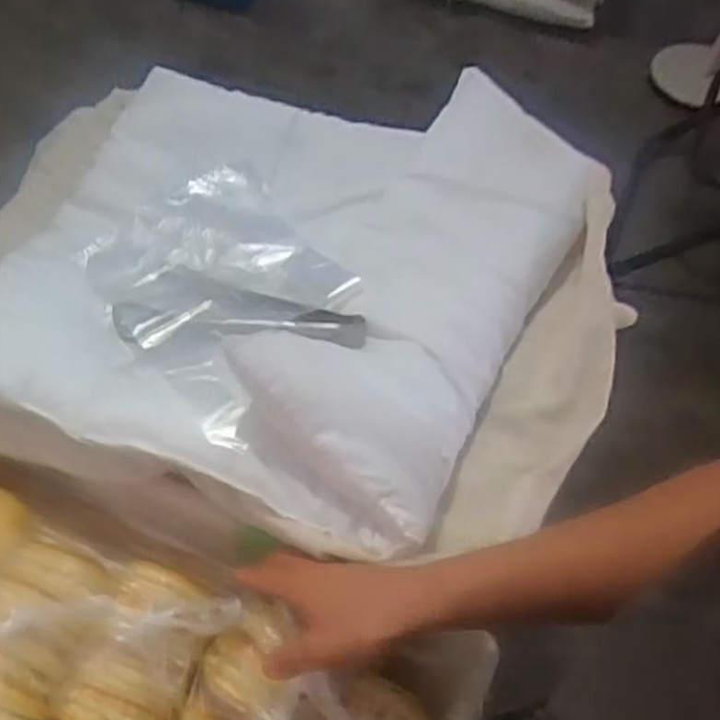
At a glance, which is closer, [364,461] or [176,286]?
[364,461]

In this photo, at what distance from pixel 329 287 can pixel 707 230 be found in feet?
5.05

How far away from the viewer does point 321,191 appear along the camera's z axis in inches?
31.13

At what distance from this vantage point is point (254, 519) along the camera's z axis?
1.905 ft

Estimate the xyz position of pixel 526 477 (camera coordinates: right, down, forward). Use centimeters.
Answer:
(13.5, 10.5, 64.6)

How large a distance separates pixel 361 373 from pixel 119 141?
1.412ft

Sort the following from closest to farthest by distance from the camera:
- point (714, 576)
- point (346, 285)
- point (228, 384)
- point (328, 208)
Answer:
1. point (714, 576)
2. point (228, 384)
3. point (346, 285)
4. point (328, 208)

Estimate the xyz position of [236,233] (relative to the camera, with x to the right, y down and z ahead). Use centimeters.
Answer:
(-12.9, -12.1, 73.5)

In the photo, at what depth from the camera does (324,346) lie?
636mm

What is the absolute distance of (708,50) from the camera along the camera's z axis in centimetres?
250.2

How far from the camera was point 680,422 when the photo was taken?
185.7cm

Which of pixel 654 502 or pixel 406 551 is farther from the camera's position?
pixel 406 551

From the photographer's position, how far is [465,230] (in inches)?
27.79

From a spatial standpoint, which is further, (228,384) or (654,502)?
(228,384)

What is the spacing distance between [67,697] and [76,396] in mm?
255

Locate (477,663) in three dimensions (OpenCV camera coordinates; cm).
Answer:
(9.2, 25.0, 58.6)

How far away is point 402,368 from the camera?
0.62 meters

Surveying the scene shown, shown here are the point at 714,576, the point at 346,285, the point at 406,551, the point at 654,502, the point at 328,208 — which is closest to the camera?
the point at 714,576

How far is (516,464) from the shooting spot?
0.66 meters

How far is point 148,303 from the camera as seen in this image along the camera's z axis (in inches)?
26.41

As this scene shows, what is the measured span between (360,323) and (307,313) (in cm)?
4.9

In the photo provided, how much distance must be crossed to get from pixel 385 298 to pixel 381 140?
0.675 feet

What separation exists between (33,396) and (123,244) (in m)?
0.21
